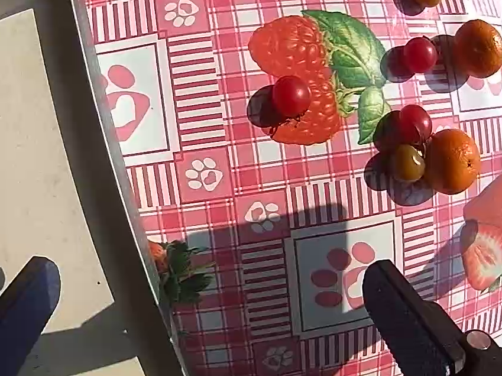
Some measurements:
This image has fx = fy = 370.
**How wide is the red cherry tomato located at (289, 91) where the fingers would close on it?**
2.1 centimetres

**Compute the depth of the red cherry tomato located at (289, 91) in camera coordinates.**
18.6 centimetres

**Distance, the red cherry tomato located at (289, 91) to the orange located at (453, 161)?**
10.3 centimetres

